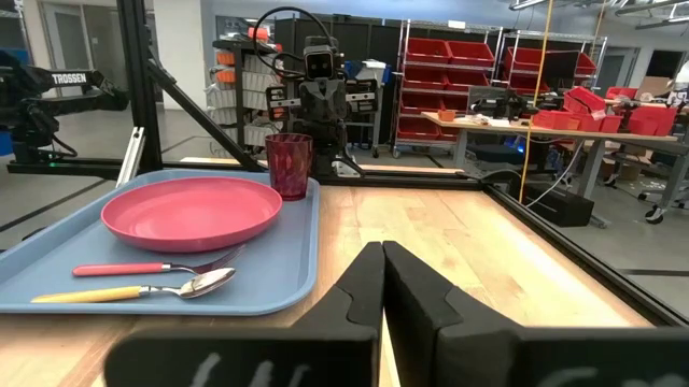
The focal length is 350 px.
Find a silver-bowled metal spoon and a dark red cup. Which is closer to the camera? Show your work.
Silver-bowled metal spoon: at (209, 281), depth: about 36.4 cm
Dark red cup: at (287, 146), depth: about 60.0 cm
Depths: 36.4 < 60.0
Closer to the camera: silver-bowled metal spoon
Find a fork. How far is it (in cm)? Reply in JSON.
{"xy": [84, 270], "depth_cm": 38.4}
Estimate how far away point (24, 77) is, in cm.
67.0
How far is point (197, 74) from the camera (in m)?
4.787
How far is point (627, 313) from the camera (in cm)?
38.7
